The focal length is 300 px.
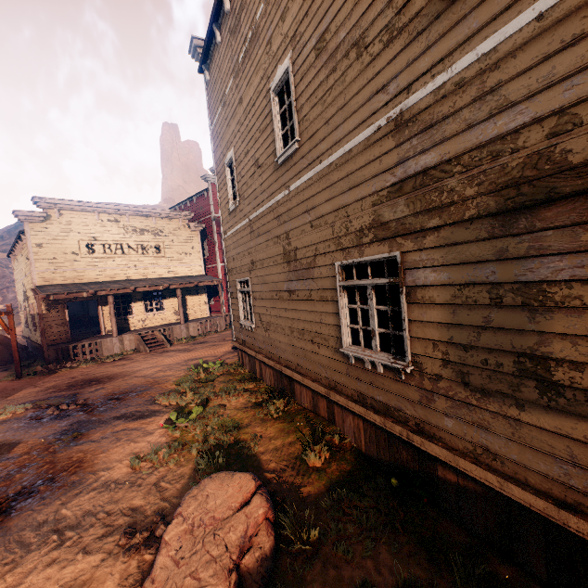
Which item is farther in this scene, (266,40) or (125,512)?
(266,40)

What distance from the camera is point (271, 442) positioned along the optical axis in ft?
19.0

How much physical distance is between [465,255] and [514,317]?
74cm

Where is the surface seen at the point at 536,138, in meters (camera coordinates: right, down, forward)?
(1.96, -1.26, 2.41)

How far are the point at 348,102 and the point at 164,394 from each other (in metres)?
8.94

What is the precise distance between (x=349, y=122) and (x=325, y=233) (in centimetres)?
170

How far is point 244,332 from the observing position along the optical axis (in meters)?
10.3

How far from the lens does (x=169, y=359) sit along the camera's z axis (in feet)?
46.0

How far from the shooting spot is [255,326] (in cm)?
919

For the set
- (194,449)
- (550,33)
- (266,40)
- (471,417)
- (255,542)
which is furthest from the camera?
(266,40)

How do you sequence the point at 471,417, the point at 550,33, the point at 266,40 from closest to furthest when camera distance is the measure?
1. the point at 550,33
2. the point at 471,417
3. the point at 266,40

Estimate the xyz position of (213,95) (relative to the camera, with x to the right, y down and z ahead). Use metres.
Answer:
(-2.81, -6.92, 10.37)

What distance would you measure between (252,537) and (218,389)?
234 inches

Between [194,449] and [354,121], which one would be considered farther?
[194,449]

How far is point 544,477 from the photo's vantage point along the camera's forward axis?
8.62 ft

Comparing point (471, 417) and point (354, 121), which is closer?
point (471, 417)

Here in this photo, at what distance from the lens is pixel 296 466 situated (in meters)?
5.05

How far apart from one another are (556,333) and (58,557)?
6.01 metres

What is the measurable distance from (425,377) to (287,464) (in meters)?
2.95

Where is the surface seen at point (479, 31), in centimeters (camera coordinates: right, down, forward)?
(167, -237, 269)

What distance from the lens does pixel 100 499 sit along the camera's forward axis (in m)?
4.68

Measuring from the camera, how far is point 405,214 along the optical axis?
3.62 meters

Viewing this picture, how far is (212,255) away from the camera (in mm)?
24495
